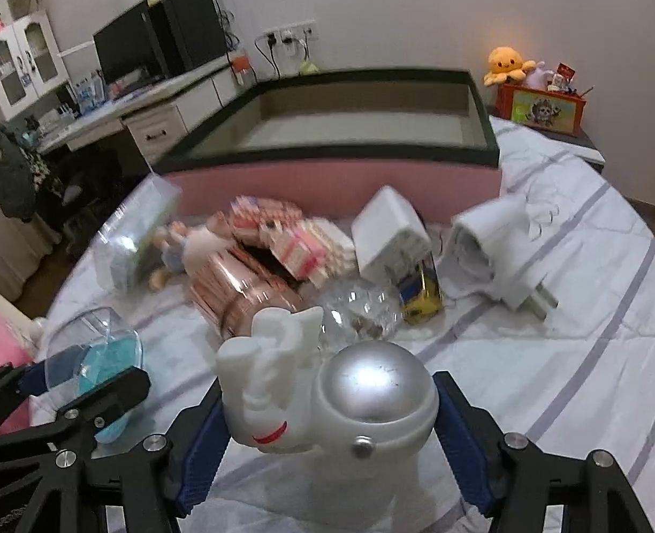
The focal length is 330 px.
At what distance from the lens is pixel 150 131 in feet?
3.56

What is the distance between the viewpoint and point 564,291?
0.527 feet

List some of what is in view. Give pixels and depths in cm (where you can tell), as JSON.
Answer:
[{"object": "white box", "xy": [386, 237], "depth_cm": 17.1}, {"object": "white figurine lamp", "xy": [263, 376], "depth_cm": 8.5}, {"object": "silver dome", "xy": [376, 382], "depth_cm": 8.9}, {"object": "glass ball", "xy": [360, 306]}, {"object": "rolled white cloth", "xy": [493, 247], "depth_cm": 14.5}]

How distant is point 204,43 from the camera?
1089mm

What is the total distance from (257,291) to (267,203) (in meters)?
0.08

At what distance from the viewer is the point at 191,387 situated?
16.2 centimetres

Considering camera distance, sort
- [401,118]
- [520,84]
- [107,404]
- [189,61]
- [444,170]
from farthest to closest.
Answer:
[189,61] → [520,84] → [401,118] → [444,170] → [107,404]

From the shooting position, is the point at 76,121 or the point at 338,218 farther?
the point at 76,121

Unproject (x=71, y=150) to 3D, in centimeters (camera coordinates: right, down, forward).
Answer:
(-133.0, -63.9, 126.8)

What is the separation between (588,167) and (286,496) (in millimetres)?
374

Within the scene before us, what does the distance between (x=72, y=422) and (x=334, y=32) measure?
1.47m

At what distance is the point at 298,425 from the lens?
0.284 feet

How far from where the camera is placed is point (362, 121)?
1.177ft

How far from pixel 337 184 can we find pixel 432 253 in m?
0.08

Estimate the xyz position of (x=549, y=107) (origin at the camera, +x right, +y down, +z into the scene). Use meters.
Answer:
(0.782, -0.586, 0.882)

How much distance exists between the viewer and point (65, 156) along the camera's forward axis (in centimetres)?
130.8

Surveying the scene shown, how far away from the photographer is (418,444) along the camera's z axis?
8.3 cm

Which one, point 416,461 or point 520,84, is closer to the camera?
point 416,461
